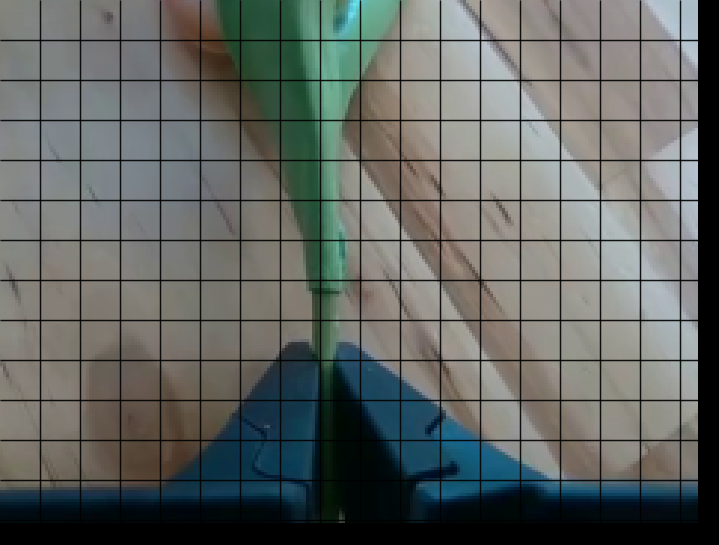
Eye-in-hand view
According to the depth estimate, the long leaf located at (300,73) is 10.5 cm from the camera.
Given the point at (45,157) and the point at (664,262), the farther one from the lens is the point at (664,262).
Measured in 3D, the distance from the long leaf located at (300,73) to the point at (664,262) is 9.1 cm.
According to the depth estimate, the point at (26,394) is 9.8 cm from the camera.
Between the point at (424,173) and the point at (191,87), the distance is 5.3 cm.
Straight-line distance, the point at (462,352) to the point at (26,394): 8.4 cm.
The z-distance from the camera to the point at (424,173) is 12.8 cm.
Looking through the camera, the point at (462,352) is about 12.0 cm away.
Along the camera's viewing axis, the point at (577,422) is 12.2 cm out.
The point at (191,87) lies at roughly 12.0 cm from the camera.
